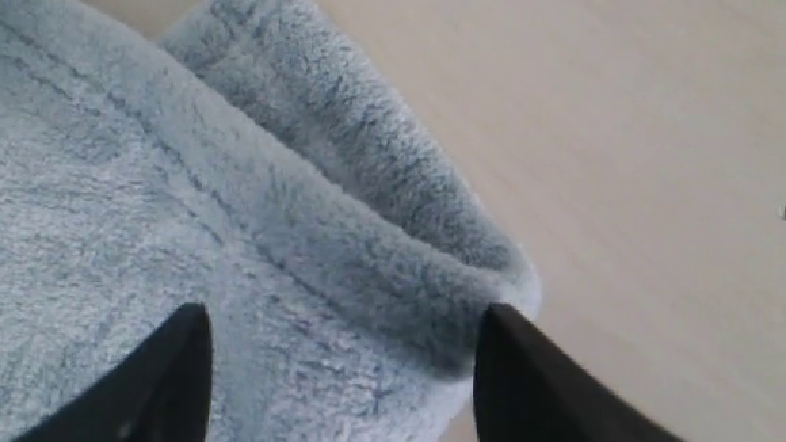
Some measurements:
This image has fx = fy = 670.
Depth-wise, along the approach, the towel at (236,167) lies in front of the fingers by 0.052 m.
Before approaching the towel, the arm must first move 0.026 m to the left and 0.016 m up.
